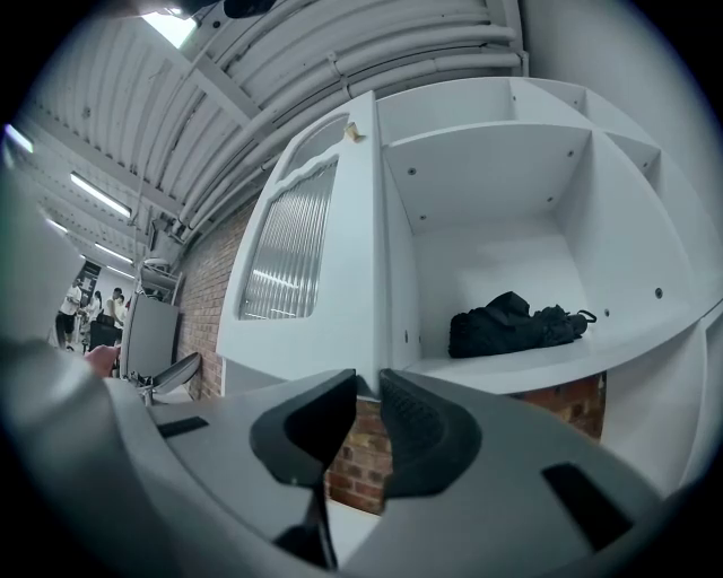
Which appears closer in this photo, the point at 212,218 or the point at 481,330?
the point at 481,330

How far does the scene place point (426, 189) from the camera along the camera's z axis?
293 millimetres

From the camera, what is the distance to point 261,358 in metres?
0.160

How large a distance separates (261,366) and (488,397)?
0.195 m

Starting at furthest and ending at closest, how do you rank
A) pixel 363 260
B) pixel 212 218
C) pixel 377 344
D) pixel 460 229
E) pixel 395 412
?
pixel 212 218, pixel 460 229, pixel 363 260, pixel 377 344, pixel 395 412

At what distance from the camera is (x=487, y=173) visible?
237 mm

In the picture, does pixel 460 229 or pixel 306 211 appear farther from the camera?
pixel 460 229

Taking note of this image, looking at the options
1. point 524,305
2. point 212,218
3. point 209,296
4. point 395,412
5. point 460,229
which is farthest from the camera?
point 212,218

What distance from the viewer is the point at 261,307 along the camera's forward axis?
21.7cm

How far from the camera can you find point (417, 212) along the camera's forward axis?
356mm

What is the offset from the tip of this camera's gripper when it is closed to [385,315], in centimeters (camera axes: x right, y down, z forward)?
(2.3, -3.0, 2.9)

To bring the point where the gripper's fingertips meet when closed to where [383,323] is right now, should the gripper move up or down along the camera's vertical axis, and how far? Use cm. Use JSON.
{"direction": "up", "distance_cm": 2.4}

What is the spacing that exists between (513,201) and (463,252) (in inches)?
6.42

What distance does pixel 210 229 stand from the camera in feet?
5.694

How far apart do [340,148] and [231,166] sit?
65.76 inches

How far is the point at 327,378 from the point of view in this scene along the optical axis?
89mm

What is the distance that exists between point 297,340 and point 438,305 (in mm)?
294

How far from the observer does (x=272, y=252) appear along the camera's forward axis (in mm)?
245

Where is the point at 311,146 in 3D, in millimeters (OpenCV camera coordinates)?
(-152, -394, 389)

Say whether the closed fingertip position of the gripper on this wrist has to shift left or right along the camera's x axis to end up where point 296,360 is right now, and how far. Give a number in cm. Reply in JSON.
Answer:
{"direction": "left", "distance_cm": 5.5}

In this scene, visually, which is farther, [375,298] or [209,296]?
[209,296]

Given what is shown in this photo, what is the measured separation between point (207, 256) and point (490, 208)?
7.256 ft

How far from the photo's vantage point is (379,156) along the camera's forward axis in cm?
19.2

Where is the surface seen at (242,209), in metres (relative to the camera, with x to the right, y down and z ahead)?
(-1.156, -0.726, 1.327)

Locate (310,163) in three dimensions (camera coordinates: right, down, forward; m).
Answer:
(-0.099, -0.221, 0.260)

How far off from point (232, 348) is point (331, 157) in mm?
324

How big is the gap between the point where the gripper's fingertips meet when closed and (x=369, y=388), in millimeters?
23
